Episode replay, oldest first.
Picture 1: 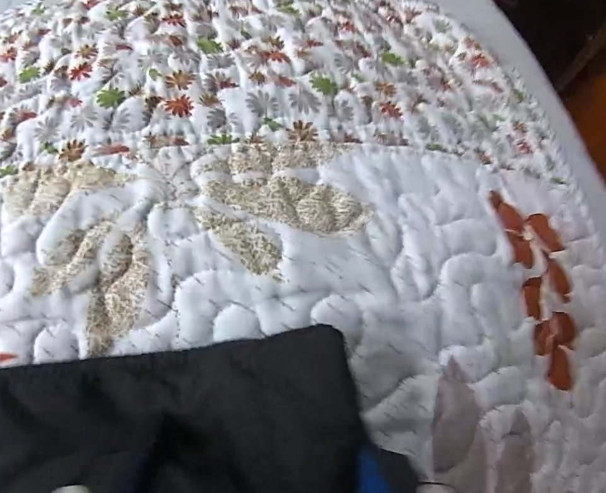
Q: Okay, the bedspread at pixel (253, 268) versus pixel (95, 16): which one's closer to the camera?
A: Should be the bedspread at pixel (253, 268).
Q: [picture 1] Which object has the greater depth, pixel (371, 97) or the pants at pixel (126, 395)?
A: Probably pixel (371, 97).
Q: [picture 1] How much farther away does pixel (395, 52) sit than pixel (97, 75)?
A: Depth difference is 0.064 m.
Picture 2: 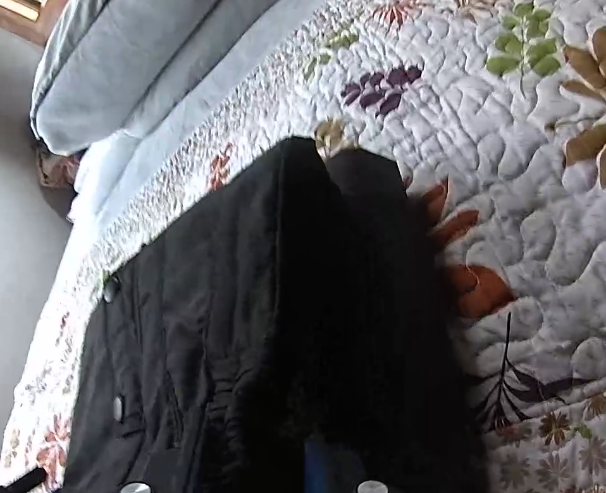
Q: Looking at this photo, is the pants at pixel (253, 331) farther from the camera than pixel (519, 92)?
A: No
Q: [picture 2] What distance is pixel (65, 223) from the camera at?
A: Around 1.956 m.
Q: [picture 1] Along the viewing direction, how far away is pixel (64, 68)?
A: Its depth is about 0.172 m.
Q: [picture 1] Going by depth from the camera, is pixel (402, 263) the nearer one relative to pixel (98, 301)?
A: No
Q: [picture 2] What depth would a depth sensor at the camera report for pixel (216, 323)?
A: It's about 0.150 m away.
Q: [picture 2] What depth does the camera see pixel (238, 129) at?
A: I'd estimate 0.558 m.
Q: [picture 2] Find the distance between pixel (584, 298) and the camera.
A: The depth is 0.129 m.
